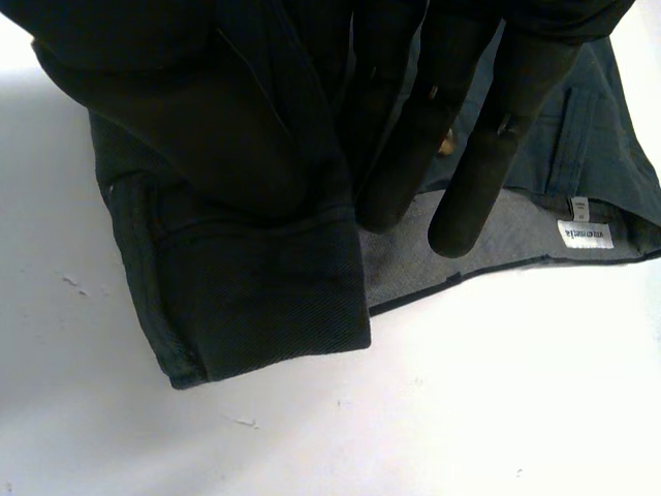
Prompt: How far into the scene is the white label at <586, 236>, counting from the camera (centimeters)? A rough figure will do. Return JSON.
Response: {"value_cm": 26}

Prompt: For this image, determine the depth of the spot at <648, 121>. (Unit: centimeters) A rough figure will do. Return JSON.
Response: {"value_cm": 38}

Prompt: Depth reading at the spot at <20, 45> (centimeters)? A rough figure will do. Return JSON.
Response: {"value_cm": 11}

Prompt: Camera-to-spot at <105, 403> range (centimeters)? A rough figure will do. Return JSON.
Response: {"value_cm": 10}

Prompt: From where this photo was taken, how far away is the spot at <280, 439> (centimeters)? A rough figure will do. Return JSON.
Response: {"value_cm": 13}

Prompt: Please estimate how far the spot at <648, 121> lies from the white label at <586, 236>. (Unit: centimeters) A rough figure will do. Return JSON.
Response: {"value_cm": 22}

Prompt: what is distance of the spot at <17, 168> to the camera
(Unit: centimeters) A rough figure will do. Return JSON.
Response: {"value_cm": 11}

